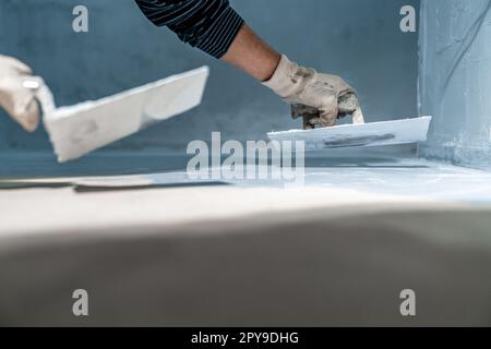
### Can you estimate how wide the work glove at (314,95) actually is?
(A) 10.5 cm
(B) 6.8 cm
A

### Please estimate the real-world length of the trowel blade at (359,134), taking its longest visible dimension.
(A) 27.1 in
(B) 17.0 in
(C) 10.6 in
C

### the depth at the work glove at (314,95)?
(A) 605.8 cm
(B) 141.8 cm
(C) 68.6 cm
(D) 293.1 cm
B

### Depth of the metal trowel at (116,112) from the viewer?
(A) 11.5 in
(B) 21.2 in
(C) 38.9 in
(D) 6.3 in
C

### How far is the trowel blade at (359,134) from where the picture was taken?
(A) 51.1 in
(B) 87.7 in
A

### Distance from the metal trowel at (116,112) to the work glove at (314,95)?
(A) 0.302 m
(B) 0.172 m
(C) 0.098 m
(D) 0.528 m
D

